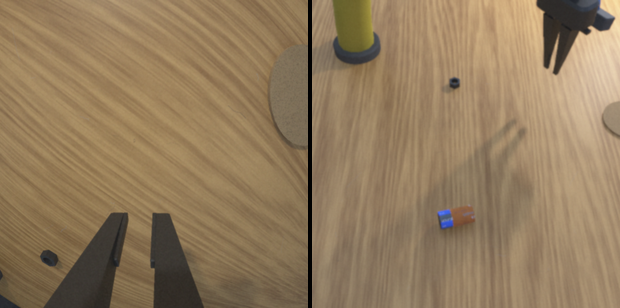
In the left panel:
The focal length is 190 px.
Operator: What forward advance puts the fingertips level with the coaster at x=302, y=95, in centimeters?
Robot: Something like 5.3 centimeters.
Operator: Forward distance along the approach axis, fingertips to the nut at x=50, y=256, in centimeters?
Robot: 4.8 centimeters forward.
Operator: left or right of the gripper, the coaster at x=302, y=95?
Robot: The answer is right.
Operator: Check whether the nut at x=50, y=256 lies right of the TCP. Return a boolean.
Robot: False
